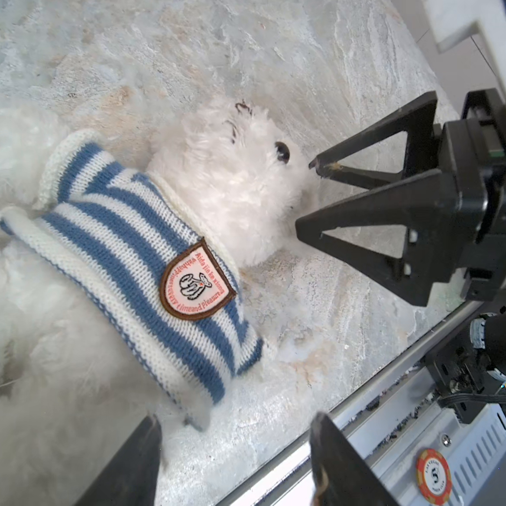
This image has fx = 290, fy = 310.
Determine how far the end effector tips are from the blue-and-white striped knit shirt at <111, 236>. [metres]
0.10 meters

